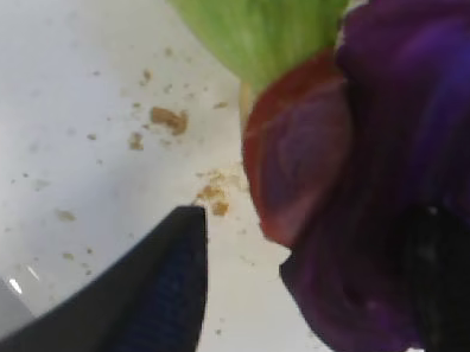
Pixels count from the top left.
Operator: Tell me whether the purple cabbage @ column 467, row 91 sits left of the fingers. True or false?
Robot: False.
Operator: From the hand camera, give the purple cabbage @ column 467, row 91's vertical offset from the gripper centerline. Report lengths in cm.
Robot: Up 3.3 cm.
